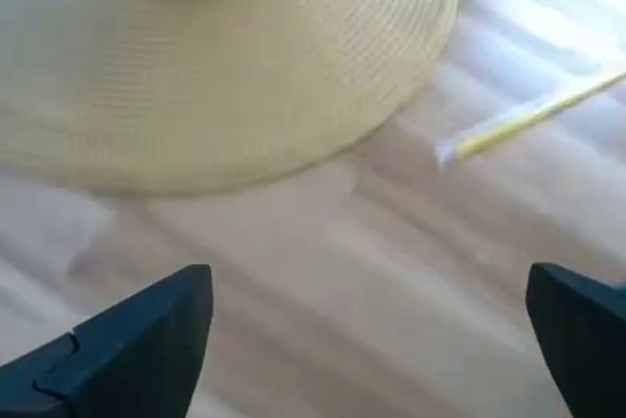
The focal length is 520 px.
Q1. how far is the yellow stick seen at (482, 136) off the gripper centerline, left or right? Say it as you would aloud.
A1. eight centimetres to the right

